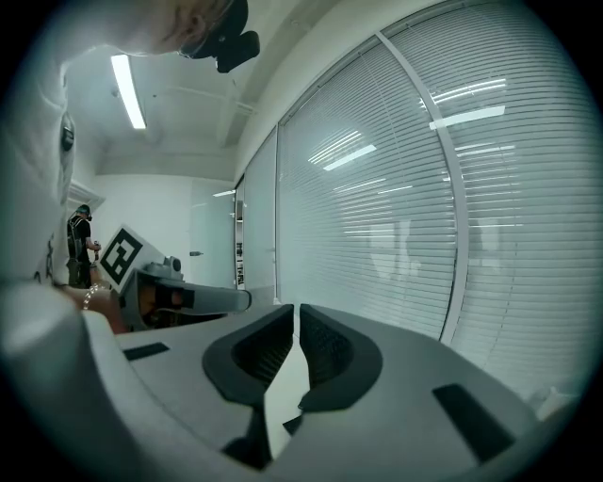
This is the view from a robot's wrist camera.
Pixel (x=420, y=281) appears at a camera distance of 0.37 m.
The estimated depth of pixel (x=240, y=129) from the camera is 2.41 m.
Relative to the camera, pixel (x=333, y=191) sits at a depth of 0.67 m.
Pixel (x=333, y=191) and pixel (x=277, y=284) sit about 0.83 m from each other.
From the viewpoint of this photo, pixel (x=277, y=284) is 1.12 m away.
In this image, the depth of pixel (x=223, y=204) is roughly 2.74 m.
